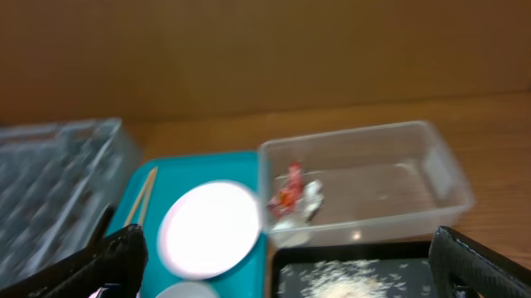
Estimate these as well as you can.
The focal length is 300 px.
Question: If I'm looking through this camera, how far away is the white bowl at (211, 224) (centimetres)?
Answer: roughly 55.2cm

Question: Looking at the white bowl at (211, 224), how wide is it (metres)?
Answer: roughly 0.189m

